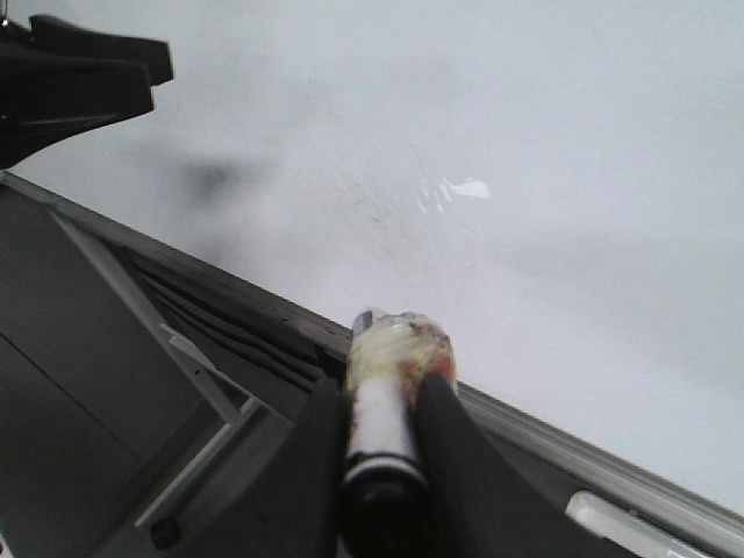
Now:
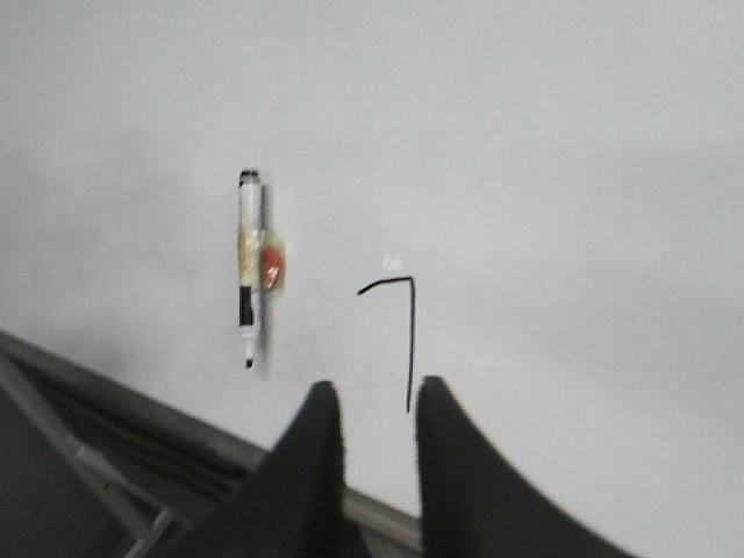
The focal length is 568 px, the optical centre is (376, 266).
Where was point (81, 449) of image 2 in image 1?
[174, 334]
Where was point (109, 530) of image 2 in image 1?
[201, 412]
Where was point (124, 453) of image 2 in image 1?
[211, 337]
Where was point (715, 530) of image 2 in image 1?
out of view
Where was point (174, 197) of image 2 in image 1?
[256, 49]
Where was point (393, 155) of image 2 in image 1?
out of view
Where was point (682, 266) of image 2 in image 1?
out of view
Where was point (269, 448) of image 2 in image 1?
[353, 329]
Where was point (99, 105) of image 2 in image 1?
out of view
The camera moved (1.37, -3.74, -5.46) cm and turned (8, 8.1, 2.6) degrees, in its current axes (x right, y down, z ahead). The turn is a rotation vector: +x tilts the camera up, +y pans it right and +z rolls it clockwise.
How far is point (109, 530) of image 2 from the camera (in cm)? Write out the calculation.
Match in image 1: (201, 412)
Lens distortion: small
Without the rotation = (201, 412) rotated by (-8, -8.1, -2.6) degrees = (106, 522)
Disparity in y = 522 - 530 = -8 px, too small to triangulate
Depth by eye ≈ 132.0 cm
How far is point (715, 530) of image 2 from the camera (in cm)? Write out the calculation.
Match in image 1: out of view, so can't triangulate
Depth by eye ≈ 27.5 cm
